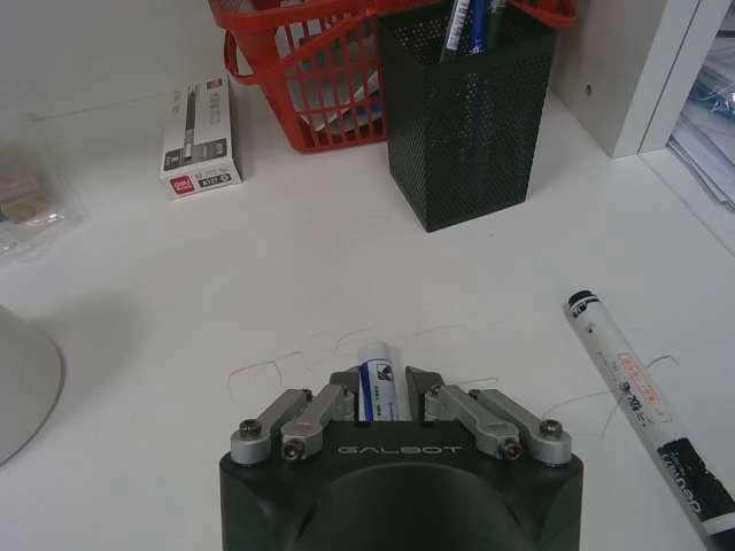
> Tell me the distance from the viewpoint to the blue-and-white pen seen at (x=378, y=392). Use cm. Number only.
21.2
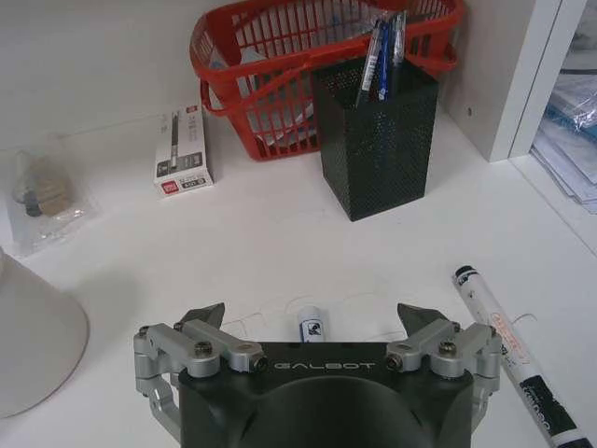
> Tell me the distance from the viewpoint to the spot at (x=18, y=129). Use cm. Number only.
50.1
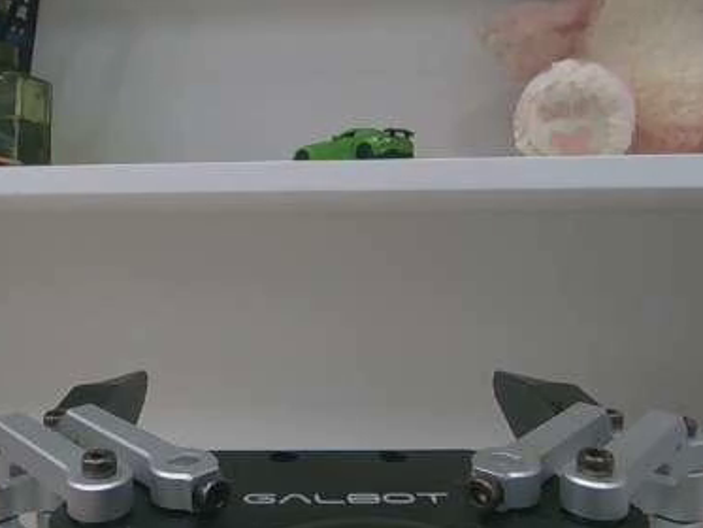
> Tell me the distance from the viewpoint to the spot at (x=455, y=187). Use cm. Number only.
41.6
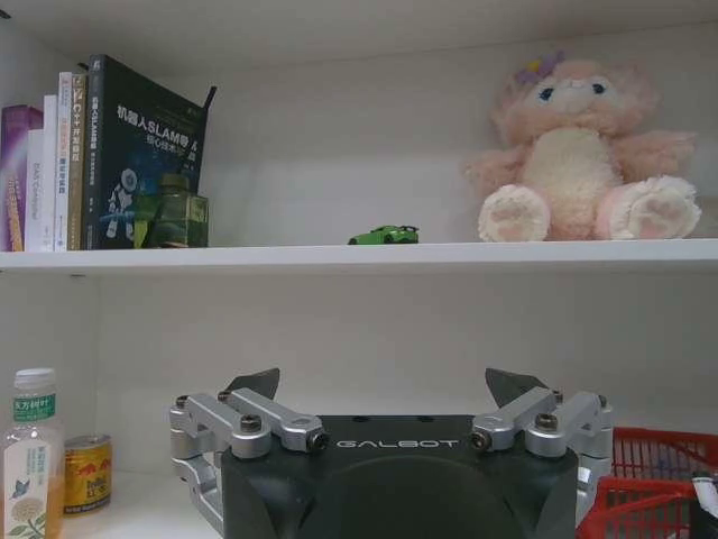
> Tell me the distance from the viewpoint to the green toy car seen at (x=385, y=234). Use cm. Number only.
45.7
